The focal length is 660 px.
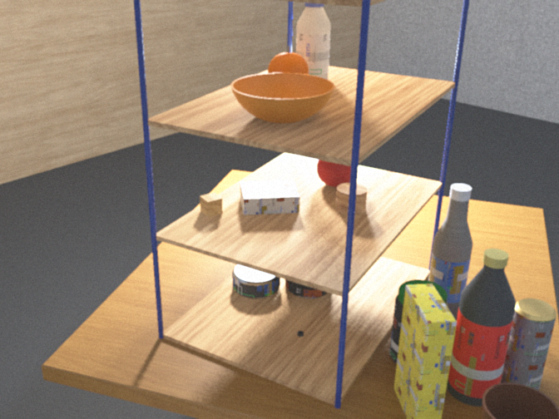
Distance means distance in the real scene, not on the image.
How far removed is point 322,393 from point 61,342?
1.361 meters

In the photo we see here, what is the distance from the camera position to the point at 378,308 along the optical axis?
1120 millimetres

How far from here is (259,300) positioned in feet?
3.714

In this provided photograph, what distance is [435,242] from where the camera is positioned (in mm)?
1059

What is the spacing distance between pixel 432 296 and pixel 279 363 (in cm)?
26.3

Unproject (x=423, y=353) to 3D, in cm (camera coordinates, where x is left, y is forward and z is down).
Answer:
(-17.6, 81.5, 17.7)

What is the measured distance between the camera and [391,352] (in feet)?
3.270

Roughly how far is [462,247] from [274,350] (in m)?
0.333

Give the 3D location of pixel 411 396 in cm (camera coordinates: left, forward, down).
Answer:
(-17.2, 86.9, 24.5)

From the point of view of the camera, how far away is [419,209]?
1064 millimetres

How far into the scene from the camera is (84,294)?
229.6 cm

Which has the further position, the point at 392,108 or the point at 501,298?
the point at 392,108

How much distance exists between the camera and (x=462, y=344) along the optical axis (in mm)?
896

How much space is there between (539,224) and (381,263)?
0.409 meters

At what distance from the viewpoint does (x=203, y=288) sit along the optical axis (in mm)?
1177

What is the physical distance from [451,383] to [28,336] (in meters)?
1.551

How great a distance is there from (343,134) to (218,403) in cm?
40.7

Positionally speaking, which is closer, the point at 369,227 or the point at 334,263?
the point at 334,263

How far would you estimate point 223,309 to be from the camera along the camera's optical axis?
110.4 cm

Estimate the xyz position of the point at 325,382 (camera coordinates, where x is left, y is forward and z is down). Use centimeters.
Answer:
(-6.6, 94.3, 24.8)
